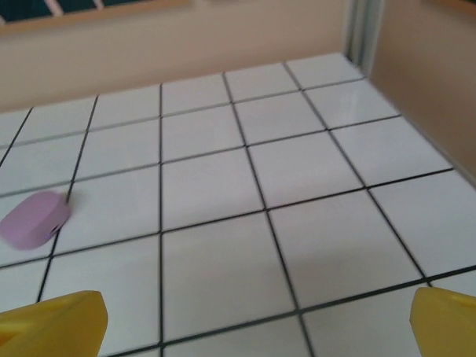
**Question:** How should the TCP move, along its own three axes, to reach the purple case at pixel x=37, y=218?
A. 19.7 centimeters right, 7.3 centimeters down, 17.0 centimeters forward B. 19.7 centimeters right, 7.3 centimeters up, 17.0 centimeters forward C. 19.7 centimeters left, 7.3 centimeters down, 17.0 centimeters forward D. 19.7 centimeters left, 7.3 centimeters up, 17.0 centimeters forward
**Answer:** C.

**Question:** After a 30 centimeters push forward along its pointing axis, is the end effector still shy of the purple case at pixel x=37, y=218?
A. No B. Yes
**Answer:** A.

